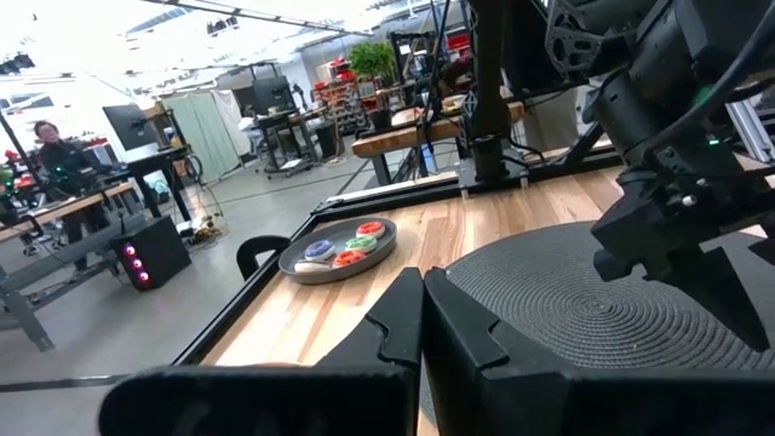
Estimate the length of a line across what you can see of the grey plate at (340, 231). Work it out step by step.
Actual size ≈ 19.2 cm
Edge pixels: (283, 272), (396, 231)
Apparent size = √((396 − 283)² + (272 − 231)²) = 120 px
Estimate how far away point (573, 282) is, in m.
0.416
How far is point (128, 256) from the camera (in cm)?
312.0
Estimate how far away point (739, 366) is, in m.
0.274
